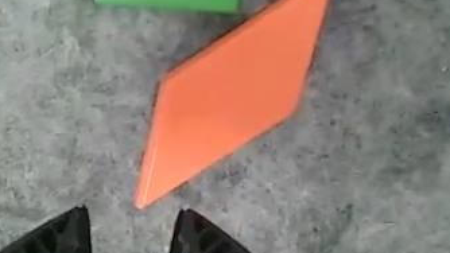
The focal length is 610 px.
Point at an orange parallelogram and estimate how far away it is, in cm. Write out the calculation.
Location: (240, 86)
Edge pixels: (207, 48), (262, 131)
Span in the image = √((262 − 207)² + (131 − 48)²) = 100 px
Actual span ≈ 2.6 cm
Depth = focal length × actual span / span in the image = 610 × 2.6 / 100 = 15.9 cm
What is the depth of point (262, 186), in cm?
16.7
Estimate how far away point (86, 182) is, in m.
0.167
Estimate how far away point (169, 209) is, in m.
0.169
